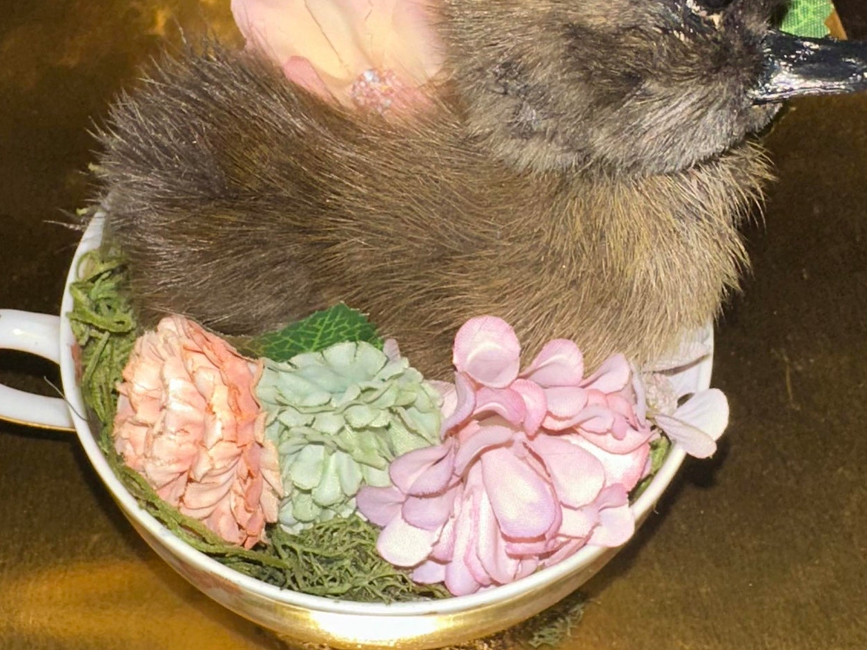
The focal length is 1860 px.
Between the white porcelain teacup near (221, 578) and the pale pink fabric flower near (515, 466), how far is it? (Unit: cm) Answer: around 4.5 centimetres
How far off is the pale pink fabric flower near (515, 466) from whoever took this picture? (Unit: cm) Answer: around 25.6 centimetres
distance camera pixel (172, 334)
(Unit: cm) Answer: around 25.9 centimetres
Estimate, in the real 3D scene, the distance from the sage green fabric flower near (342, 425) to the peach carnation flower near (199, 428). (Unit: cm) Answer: around 2.0 centimetres
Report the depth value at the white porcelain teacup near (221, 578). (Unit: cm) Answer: around 26.2 centimetres
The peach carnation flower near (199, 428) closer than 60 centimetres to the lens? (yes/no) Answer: yes
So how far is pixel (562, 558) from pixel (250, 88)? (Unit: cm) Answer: around 8.3 centimetres
